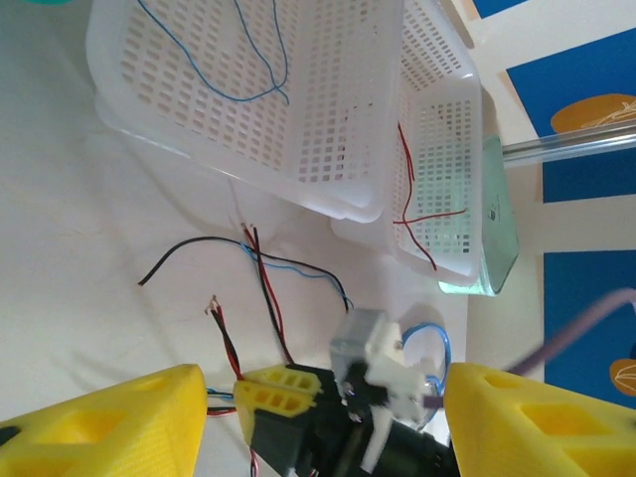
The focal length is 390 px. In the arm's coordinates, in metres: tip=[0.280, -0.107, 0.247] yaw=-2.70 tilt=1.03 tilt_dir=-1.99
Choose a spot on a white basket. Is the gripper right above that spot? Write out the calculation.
White basket: at (314, 151)
Spot straight below the gripper: (32, 333)
Gap right in the image ~ 0.224 m
Gap up in the image ~ 0.170 m
Image right, in the arm's axes = (cos(yaw), sin(yaw)) = (cos(-2.70), sin(-2.70)) = (-0.904, -0.427)
Image up, in the arm's axes = (-sin(yaw), cos(yaw)) = (0.427, -0.904)
Move = gap right * image right + gap up * image up = 0.224 * (-0.904, -0.427) + 0.170 * (0.427, -0.904) = (-0.130, -0.249) m
Target = tip + move = (0.280, -0.107) + (-0.130, -0.249) = (0.150, -0.356) m
Distance to move = sqrt((-0.130)**2 + (-0.249)**2) = 0.281 m
Lined up (within 0.02 m)? 0.281 >= 0.02, so no
